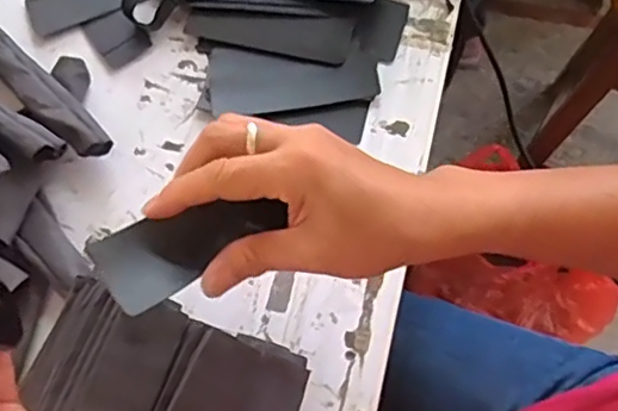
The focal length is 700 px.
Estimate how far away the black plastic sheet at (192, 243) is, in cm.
36.3
